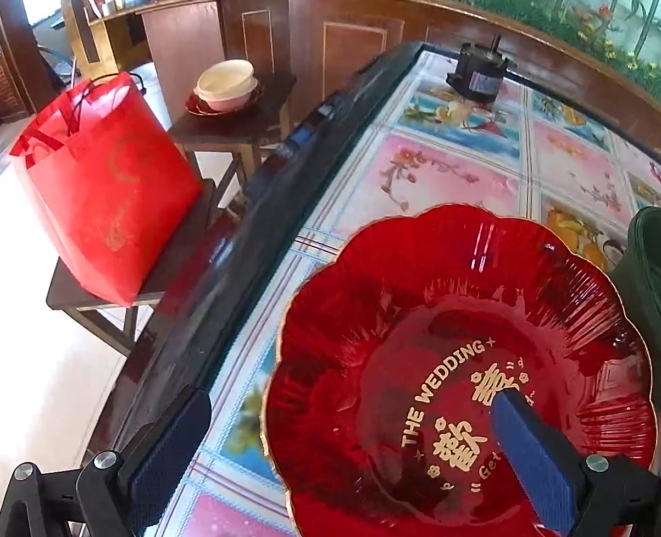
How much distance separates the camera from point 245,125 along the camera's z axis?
732 mm

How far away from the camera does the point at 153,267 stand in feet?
1.60

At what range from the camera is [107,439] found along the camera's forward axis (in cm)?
14.1

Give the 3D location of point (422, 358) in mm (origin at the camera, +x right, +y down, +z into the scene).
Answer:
(48, 46, 168)

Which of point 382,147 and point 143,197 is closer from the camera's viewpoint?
point 382,147

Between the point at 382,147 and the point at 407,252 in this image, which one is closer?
the point at 407,252

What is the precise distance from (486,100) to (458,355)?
308mm

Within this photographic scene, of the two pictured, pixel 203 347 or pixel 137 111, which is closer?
pixel 203 347

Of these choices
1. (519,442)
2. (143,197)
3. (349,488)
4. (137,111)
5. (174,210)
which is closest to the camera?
(519,442)

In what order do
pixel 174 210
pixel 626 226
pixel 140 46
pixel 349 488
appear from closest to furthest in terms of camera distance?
pixel 349 488
pixel 626 226
pixel 174 210
pixel 140 46

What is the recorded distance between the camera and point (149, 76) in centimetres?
120.6

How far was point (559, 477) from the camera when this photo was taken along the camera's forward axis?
5.5 centimetres

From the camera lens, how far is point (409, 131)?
0.920ft

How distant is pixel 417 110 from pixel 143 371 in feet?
1.05

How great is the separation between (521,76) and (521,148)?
206 millimetres

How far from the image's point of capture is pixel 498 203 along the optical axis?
236 millimetres

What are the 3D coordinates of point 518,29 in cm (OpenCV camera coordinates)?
(53.6, -73.2, 70.8)

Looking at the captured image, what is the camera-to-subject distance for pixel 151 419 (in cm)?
14.6

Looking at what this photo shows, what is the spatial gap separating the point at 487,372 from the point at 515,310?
0.127 feet

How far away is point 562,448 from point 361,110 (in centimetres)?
30.2

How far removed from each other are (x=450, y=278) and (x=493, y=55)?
0.30 metres

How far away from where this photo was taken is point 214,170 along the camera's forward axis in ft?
3.51

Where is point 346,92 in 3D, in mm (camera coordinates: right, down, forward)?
(14, -182, 316)
